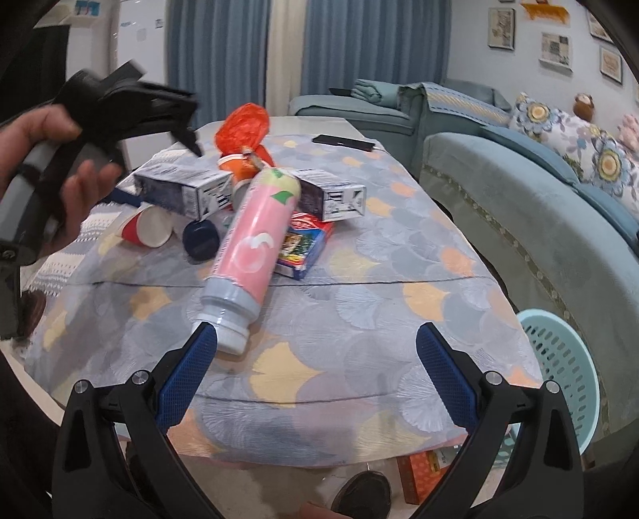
Give the 3D distance separating the spot at pixel x=307, y=233 and the spot at pixel x=356, y=397.
[a] 167 millimeters [b] 1232 millimeters [c] 634 millimeters [d] 326 millimeters
Answer:
a
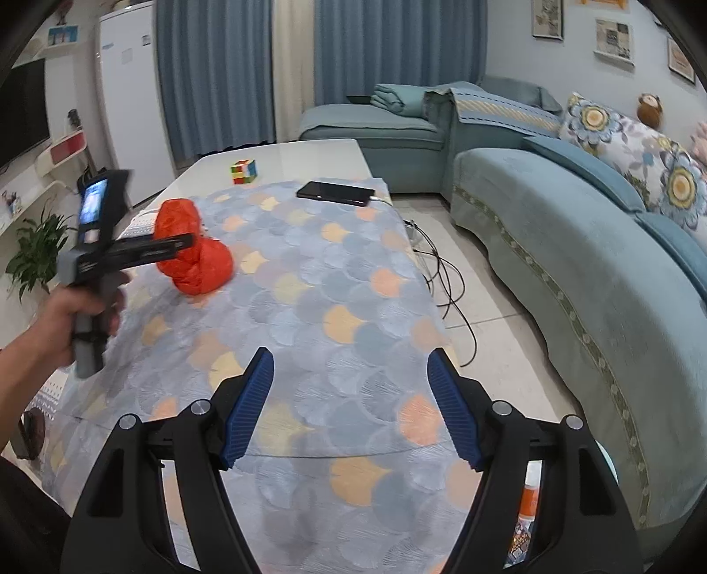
Give the 3D distance separating the spot at pixel x=256, y=384 and the spot at pixel x=440, y=155.
[a] 657 millimeters [b] 1408 millimeters [c] 3018 millimeters
Answer:
b
